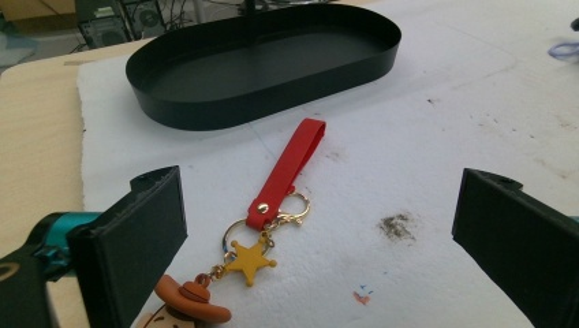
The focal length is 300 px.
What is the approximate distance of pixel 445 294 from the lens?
16.2 cm

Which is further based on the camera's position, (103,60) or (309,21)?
(309,21)

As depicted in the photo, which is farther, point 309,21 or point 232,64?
point 309,21

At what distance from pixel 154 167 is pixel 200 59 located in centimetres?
16.7

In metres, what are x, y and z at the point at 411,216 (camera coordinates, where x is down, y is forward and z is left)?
(0.036, 0.197, -0.082)

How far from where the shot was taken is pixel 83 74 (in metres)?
0.322

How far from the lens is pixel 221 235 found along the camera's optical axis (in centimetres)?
18.6

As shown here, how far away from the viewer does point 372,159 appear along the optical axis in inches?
9.20

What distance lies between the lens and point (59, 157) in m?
0.249

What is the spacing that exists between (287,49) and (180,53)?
0.124 meters

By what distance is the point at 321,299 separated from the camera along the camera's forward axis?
0.524 ft

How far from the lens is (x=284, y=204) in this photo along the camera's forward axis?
20.3cm

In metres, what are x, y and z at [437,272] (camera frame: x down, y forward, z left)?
(0.064, 0.171, -0.087)

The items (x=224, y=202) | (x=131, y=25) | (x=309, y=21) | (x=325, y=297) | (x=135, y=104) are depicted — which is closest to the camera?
(x=325, y=297)

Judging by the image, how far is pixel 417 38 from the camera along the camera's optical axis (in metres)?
0.388

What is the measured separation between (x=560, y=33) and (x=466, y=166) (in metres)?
0.341

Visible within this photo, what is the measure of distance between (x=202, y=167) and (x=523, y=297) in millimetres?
199
